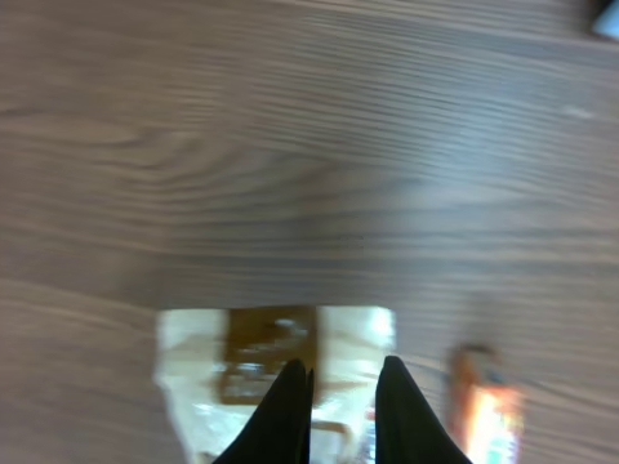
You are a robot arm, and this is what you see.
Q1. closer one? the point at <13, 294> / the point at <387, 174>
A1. point at <387, 174>

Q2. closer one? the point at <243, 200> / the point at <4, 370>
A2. point at <243, 200>

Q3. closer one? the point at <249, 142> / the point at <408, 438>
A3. point at <408, 438>

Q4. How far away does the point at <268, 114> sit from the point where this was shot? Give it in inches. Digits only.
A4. 10.7

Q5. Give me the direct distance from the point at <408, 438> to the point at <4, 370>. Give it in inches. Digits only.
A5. 14.6

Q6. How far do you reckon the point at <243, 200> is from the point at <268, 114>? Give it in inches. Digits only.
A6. 2.3

